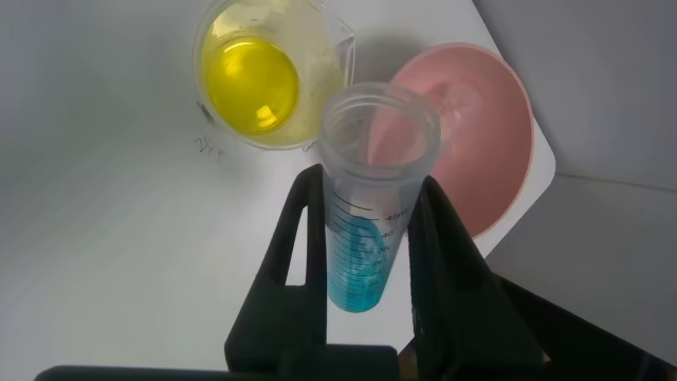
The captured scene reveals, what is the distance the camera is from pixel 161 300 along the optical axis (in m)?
0.27

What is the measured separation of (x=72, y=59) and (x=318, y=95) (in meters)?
0.17

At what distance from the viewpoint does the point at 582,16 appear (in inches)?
10.07

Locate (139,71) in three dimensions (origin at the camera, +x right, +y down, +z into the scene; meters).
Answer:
(-0.137, -0.086, 0.237)

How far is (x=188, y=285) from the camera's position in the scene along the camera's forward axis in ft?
0.91

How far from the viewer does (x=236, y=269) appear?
288 mm

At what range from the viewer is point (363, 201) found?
105 mm

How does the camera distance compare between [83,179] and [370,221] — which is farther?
[83,179]

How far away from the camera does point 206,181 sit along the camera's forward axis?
0.873 ft

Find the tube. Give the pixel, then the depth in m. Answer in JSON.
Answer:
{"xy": [370, 233], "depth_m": 0.115}

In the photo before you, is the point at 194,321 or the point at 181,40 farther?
the point at 194,321

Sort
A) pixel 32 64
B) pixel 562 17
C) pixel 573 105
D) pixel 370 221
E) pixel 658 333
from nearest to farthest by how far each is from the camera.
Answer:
1. pixel 370 221
2. pixel 32 64
3. pixel 562 17
4. pixel 573 105
5. pixel 658 333

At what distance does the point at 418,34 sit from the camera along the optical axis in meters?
0.30

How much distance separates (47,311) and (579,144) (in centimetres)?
49.5

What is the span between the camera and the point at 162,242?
264 millimetres

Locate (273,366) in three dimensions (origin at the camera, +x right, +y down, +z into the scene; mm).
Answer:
(-12, 33, 65)

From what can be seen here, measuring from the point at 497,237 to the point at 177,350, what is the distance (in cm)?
34.1

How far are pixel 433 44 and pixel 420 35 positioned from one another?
15 mm
